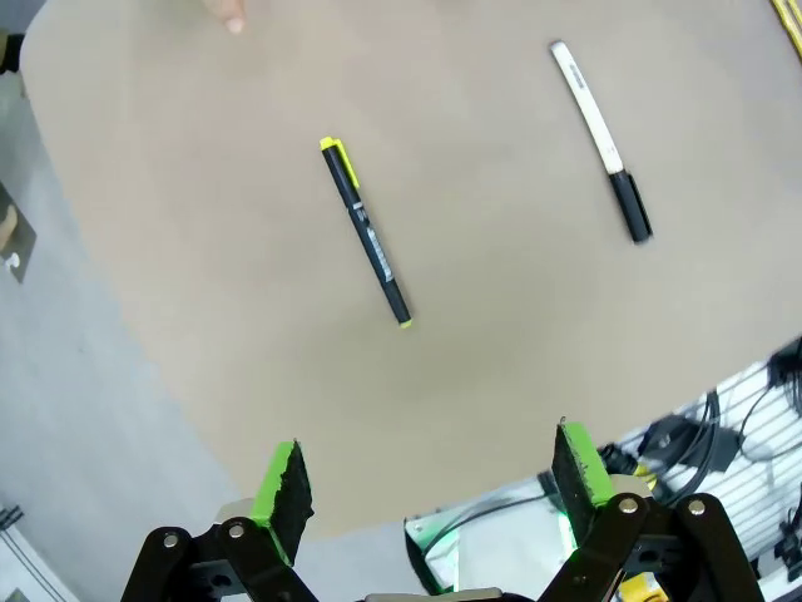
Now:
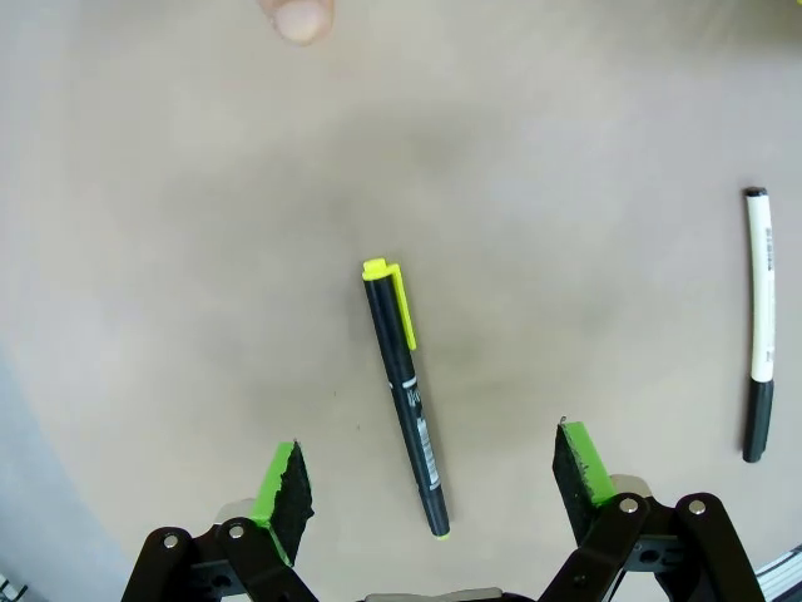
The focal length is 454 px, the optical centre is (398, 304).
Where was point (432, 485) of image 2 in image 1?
[388, 278]
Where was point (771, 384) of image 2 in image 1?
[624, 173]
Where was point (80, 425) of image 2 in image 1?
[160, 308]
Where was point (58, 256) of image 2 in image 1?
[143, 191]
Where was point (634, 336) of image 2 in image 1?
[495, 154]
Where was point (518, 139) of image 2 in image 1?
[390, 58]
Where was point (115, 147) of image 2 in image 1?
[175, 116]
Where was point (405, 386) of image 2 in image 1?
[355, 208]
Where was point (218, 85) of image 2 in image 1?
[230, 70]
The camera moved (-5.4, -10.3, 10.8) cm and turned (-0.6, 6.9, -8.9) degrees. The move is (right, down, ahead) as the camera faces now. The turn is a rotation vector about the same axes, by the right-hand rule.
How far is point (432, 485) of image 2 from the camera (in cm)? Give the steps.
In image 1: (388, 278)
Lens distortion: too large to triangulate
Estimated depth ≈ 18.6 cm
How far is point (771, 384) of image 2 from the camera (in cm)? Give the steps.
In image 1: (624, 173)
Lens distortion: too large to triangulate
Estimated depth ≈ 16.2 cm
